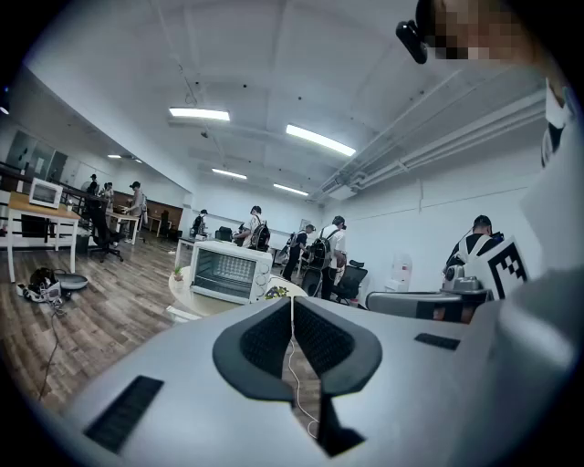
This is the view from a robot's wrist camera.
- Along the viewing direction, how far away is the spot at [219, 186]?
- 497.9 centimetres
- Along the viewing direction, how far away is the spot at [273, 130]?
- 282.4 centimetres
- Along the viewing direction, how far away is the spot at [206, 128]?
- 233.8 centimetres
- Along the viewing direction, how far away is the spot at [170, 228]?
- 429.7 centimetres
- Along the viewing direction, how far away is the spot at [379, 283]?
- 230.6 centimetres
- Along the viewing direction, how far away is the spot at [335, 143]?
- 201.0 centimetres
